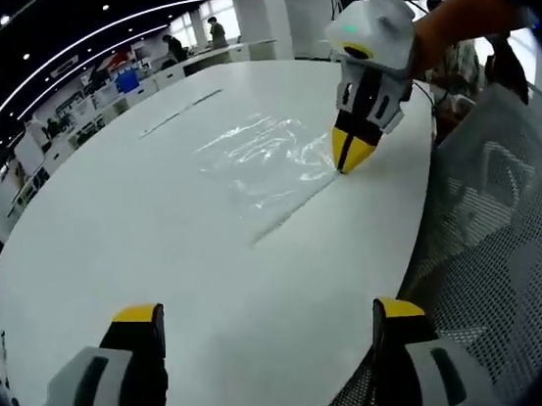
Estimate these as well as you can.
- Looking at this photo, what's the depth of point (319, 81)?
- It's 19.8 in away.
- Looking at this photo, what's the depth of the white table located at (142, 238)?
- It's 8.7 in away.
- Looking at this photo, what's the depth of point (277, 162)?
- It's 10.7 in away.
- Looking at this photo, what's the depth of point (379, 303)?
- It's 3.5 in away.
- Looking at this photo, what's the depth of point (119, 77)?
- It's 60.6 in away.
- Looking at this photo, what's the depth of point (329, 233)?
- It's 7.5 in away.
- Of the two, point (273, 367) and point (424, 124), which one is farther back?
- The farther one is point (424, 124).
